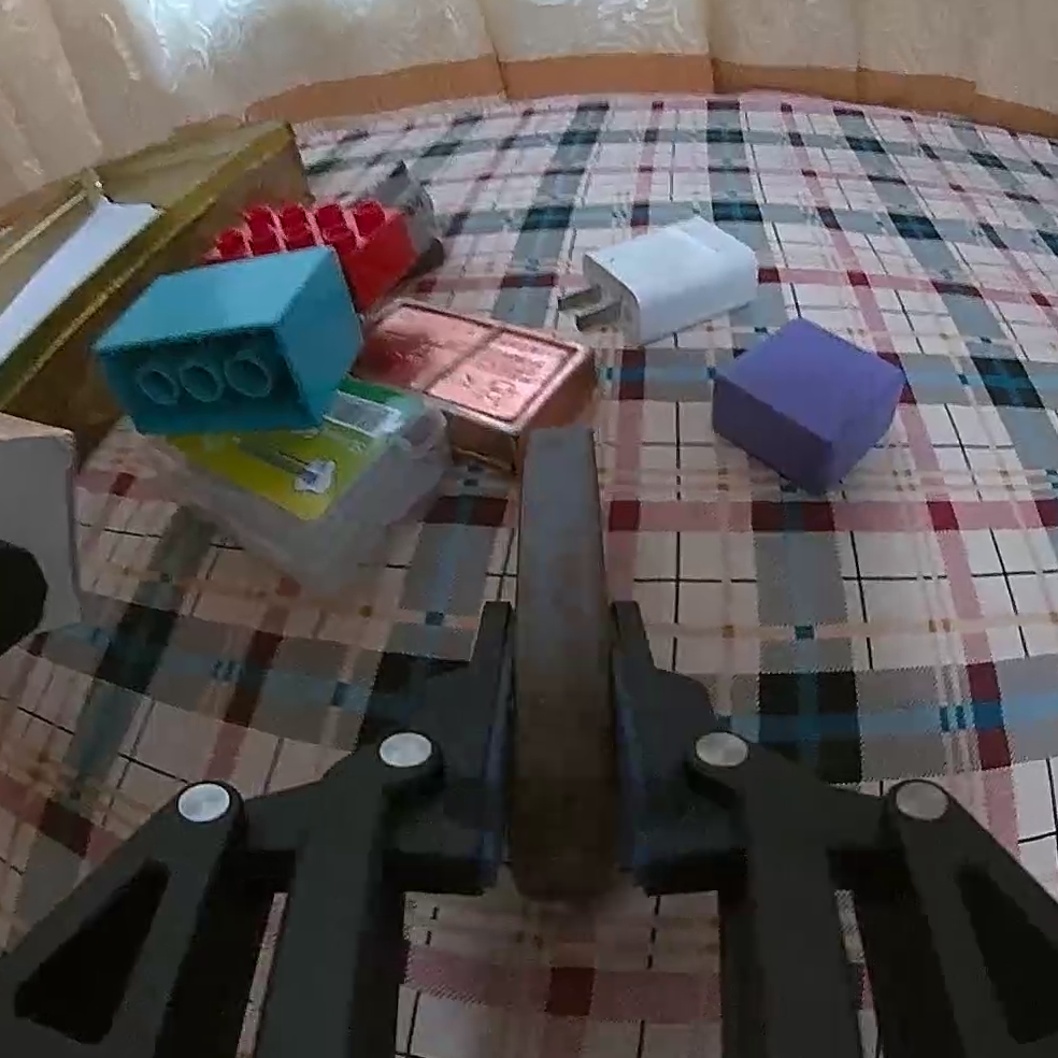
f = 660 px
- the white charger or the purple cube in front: The purple cube.
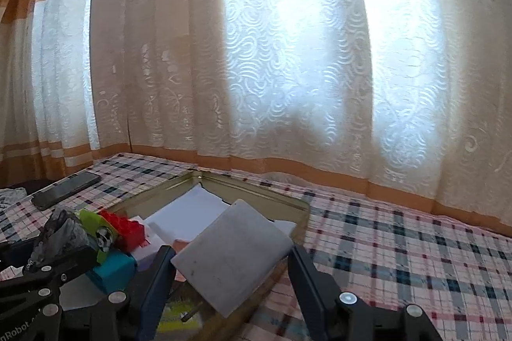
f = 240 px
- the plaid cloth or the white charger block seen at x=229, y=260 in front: The white charger block.
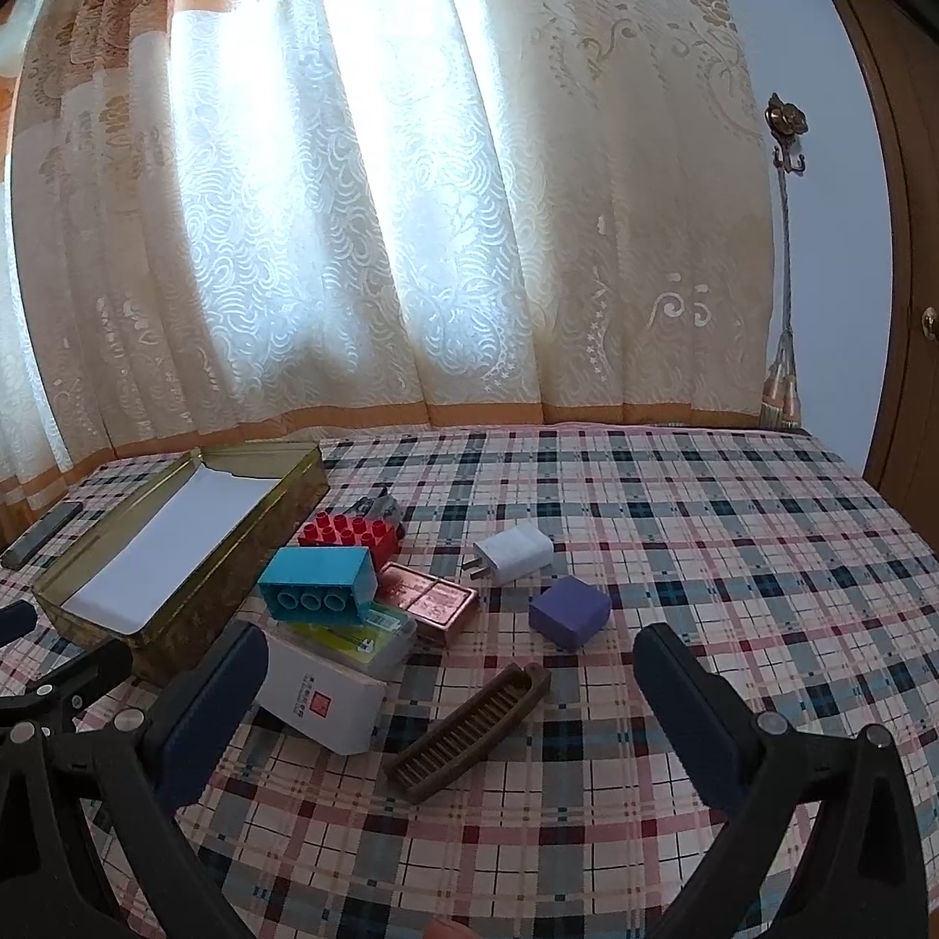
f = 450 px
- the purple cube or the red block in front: The purple cube.
